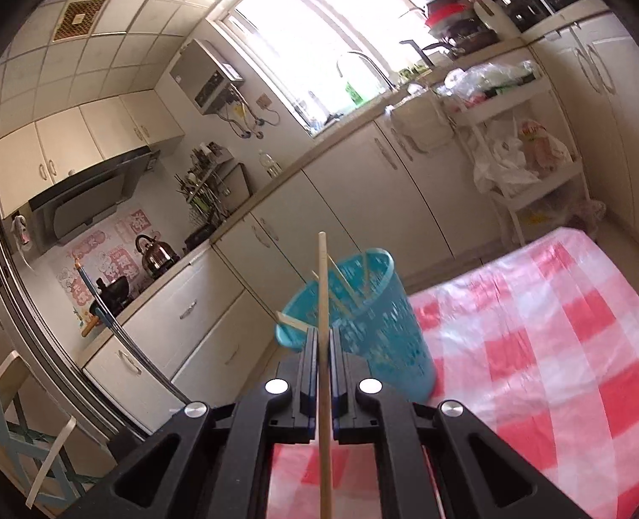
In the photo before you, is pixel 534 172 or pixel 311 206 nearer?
pixel 534 172

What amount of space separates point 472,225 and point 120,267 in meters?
2.058

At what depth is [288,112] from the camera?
4.792ft

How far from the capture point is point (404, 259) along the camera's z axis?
1.139 meters

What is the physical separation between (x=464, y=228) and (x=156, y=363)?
147.6 centimetres

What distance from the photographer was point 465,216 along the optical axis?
0.924 m

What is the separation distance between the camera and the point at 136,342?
35.94 inches

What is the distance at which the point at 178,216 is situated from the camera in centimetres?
191.5

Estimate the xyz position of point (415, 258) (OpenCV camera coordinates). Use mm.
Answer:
(430, -7, 1115)

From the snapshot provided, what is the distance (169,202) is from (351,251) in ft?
5.338

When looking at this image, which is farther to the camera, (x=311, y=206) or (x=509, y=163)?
(x=311, y=206)

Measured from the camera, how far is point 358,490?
186 millimetres

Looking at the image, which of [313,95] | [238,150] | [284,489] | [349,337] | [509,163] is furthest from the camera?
[238,150]

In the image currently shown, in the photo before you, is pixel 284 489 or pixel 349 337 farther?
pixel 284 489

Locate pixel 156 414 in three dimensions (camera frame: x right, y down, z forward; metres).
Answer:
(-0.725, 0.667, 0.820)

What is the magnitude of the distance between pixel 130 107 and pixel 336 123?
64.19 inches

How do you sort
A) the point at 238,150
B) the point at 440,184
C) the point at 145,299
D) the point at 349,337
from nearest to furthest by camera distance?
the point at 349,337
the point at 440,184
the point at 145,299
the point at 238,150

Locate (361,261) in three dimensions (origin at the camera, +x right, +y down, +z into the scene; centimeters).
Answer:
(4.7, 0.2, 28.9)

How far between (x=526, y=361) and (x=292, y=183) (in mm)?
1088

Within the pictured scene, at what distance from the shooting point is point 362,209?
108.2 centimetres

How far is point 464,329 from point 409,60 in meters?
1.495

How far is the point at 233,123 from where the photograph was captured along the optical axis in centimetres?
157.1

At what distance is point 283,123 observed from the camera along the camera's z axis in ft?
4.930
